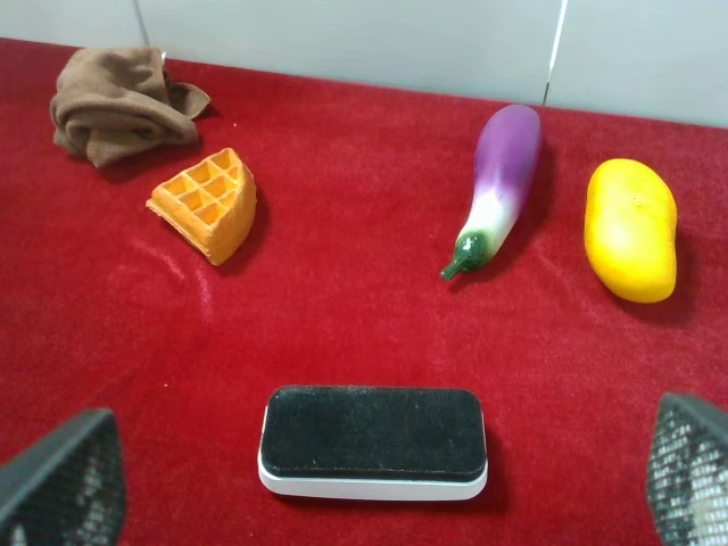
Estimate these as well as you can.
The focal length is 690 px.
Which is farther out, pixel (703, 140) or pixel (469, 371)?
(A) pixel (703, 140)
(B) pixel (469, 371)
A
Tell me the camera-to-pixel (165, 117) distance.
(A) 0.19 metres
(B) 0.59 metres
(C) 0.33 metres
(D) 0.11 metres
B
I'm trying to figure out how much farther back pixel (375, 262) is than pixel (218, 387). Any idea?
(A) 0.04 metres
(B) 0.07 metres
B
